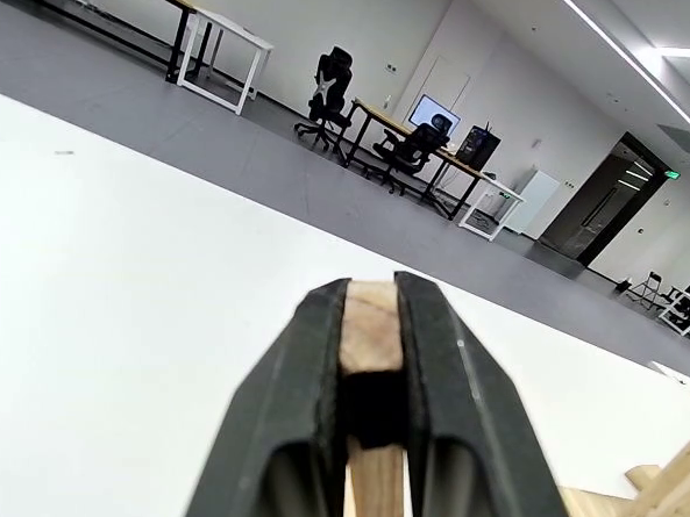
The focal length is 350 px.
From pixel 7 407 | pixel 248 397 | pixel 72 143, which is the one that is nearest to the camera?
pixel 248 397

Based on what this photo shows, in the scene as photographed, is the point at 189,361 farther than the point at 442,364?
Yes

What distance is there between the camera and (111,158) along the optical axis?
424 mm

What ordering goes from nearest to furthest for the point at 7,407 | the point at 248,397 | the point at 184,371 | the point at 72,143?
the point at 248,397
the point at 7,407
the point at 184,371
the point at 72,143

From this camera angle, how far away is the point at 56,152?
38.4cm

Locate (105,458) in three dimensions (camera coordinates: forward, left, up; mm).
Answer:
(181, 125, -105)

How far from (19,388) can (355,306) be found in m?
0.219

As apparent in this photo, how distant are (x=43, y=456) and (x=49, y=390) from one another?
3.9 cm

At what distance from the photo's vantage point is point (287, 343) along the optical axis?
0.067 meters

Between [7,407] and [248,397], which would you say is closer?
[248,397]

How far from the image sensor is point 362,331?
0.237 feet

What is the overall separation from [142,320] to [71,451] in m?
0.105

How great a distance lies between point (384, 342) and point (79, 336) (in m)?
0.247

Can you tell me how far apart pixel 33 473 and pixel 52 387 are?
0.050m

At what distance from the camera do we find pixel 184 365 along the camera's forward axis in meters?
0.250

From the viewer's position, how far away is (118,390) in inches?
8.40

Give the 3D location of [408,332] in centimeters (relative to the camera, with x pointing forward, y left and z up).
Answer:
(6.7, -1.2, -1.4)

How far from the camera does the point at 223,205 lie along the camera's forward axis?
0.467m

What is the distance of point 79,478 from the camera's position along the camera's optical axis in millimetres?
169

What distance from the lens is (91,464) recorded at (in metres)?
0.176

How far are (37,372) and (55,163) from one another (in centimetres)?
26.6

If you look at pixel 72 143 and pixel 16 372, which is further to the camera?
pixel 72 143

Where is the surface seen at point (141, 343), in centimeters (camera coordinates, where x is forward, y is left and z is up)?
(24.9, 14.4, -6.0)
